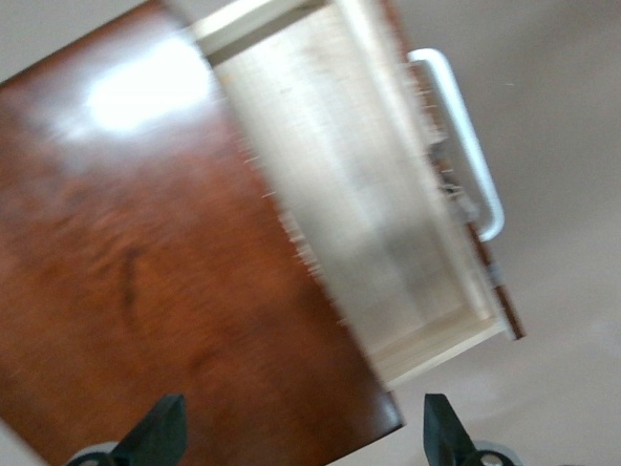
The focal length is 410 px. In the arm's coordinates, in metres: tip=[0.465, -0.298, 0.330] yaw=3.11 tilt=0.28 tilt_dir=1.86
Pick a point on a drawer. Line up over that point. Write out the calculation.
Drawer: at (359, 200)
Going straight down, the gripper lands at: (298, 284)
Offset right in the picture ≈ 0.056 m
Offset up in the picture ≈ 0.039 m
Picture right, in the arm's axes = (cos(yaw), sin(yaw)) = (cos(3.11), sin(3.11)) = (-1.000, 0.032)
Picture up, in the arm's axes = (-sin(yaw), cos(yaw)) = (-0.032, -1.000)
Move = offset right · picture right + offset up · picture up = 0.056 · (-1.000, 0.032) + 0.039 · (-0.032, -1.000) = (-0.057, -0.037) m
Target = tip + move = (0.465, -0.298) + (-0.057, -0.037) = (0.408, -0.335) m
Distance to move = √((-0.057)² + (-0.037)²) = 0.068 m
Lined up already (within 0.02 m)? 0.068 ≥ 0.02, so no
